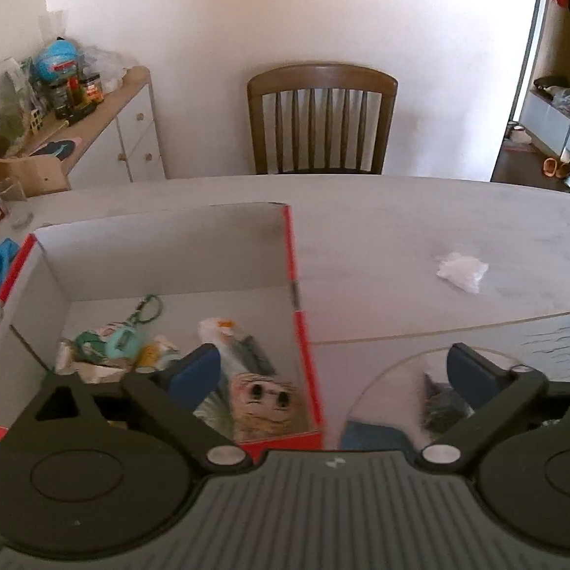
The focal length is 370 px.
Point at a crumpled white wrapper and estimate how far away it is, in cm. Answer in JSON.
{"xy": [461, 271], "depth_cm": 41.1}
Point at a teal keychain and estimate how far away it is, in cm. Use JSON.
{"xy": [125, 333], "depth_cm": 27.3}
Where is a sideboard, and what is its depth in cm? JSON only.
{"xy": [108, 129], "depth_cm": 69.9}
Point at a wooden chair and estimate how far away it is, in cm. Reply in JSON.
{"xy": [321, 119], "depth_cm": 110.6}
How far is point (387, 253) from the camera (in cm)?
44.6
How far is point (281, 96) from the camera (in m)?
1.022
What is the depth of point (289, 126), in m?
1.090
